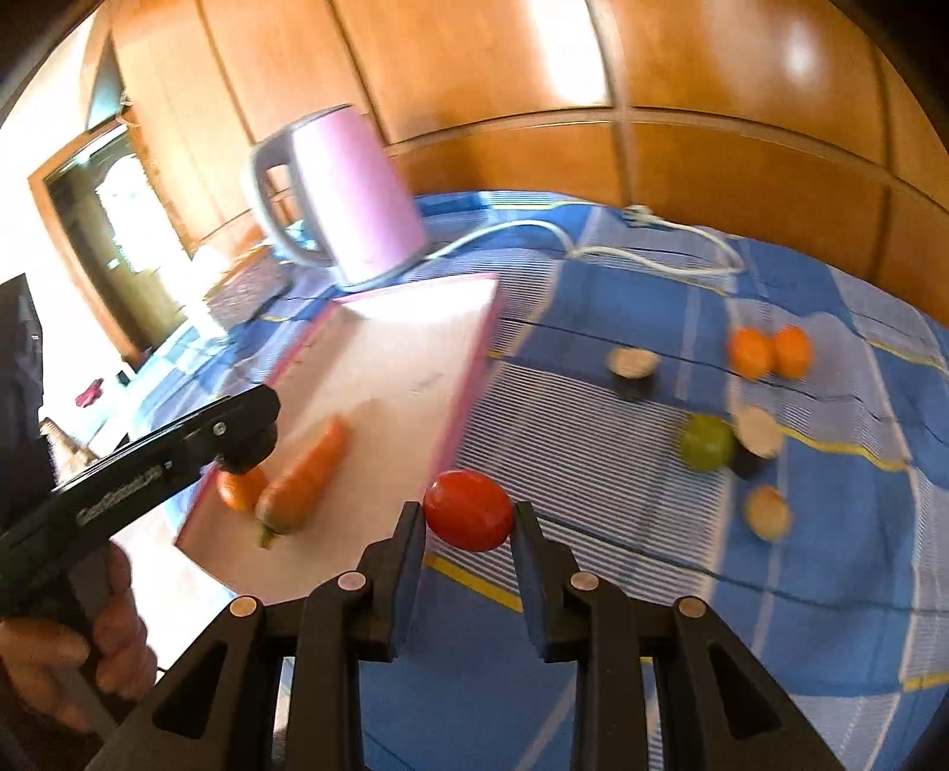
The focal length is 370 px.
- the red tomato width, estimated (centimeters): 3.0
